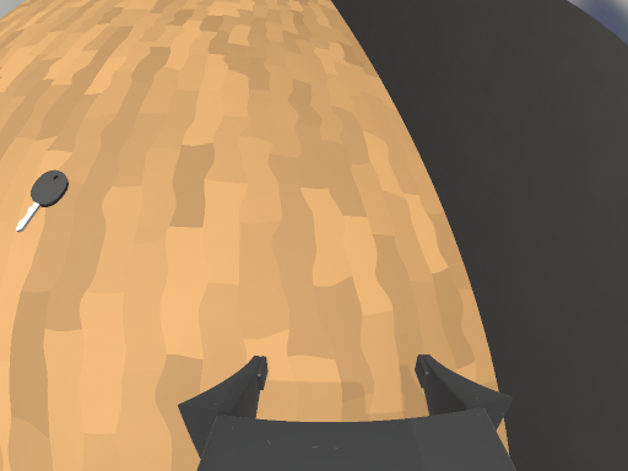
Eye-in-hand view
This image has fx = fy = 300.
Operator: Work out how far the key located at (44, 194) is from the camera's viewpoint. In mm, please. No need to be exact.
Robot: 139
Operator: Depth to point (389, 28), please. In mm, please. No need to be exact.
Robot: 627
Operator: Depth-wise, which is further back, point (16, 125) or point (476, 255)?
Robot: point (476, 255)
